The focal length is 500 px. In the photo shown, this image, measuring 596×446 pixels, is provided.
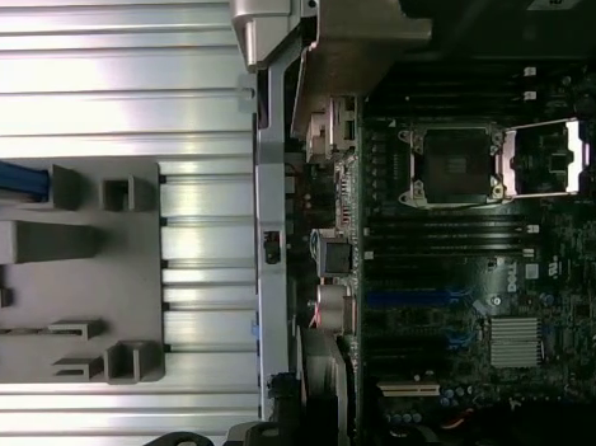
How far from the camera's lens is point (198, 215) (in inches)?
18.48

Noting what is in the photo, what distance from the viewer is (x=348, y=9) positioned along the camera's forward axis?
0.112m

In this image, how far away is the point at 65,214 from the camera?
466mm

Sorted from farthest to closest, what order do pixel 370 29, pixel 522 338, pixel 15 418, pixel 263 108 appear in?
1. pixel 15 418
2. pixel 522 338
3. pixel 263 108
4. pixel 370 29

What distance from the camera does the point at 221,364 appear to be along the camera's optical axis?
466 millimetres

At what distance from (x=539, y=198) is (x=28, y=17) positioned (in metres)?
0.501

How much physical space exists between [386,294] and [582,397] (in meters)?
0.203

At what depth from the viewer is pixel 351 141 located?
13.9 cm

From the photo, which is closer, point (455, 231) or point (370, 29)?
point (370, 29)

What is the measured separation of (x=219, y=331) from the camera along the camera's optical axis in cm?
46.6

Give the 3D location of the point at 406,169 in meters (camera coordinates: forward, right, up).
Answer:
(0.448, 0.096, 0.047)

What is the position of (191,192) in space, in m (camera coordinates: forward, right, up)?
(0.470, -0.100, 0.028)

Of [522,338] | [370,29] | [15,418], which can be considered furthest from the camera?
[15,418]

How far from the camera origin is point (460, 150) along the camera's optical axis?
44.7 cm

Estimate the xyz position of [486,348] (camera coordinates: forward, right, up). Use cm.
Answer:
(44.4, 16.9, -11.3)

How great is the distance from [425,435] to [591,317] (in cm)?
41.3

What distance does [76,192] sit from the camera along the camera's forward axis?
0.462 meters

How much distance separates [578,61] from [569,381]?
0.286 metres

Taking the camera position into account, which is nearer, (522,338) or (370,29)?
(370,29)

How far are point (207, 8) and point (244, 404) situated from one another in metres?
0.372

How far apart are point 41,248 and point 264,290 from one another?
0.180 metres

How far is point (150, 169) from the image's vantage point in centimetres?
46.8

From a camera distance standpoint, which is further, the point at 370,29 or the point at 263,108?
the point at 263,108
